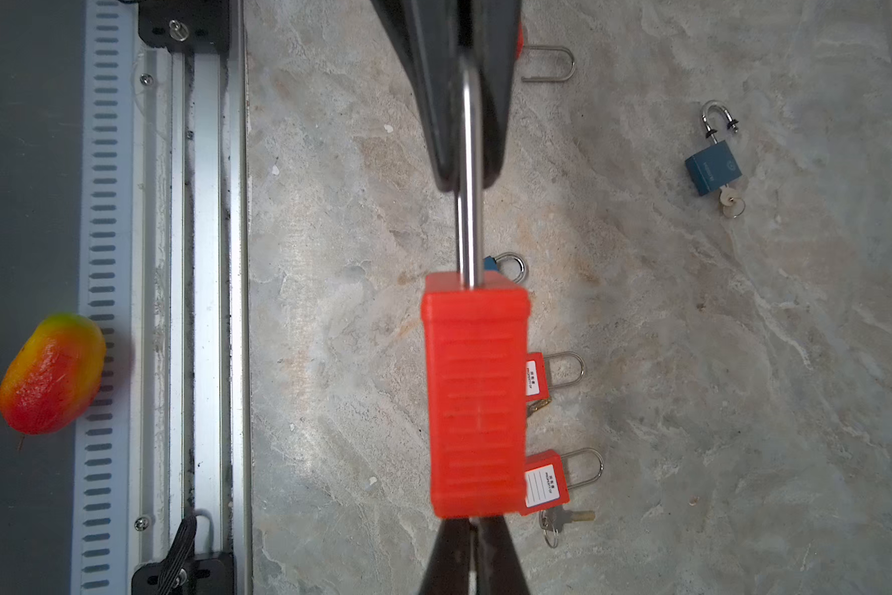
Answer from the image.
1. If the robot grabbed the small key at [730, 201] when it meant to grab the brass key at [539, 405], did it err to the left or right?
Right
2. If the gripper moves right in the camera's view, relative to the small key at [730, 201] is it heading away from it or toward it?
Toward it
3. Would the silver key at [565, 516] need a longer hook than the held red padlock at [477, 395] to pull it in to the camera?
Yes
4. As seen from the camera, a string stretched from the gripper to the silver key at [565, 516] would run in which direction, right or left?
Right
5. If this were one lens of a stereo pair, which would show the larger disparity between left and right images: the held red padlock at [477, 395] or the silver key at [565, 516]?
The held red padlock
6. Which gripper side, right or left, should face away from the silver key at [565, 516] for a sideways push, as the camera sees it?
Left
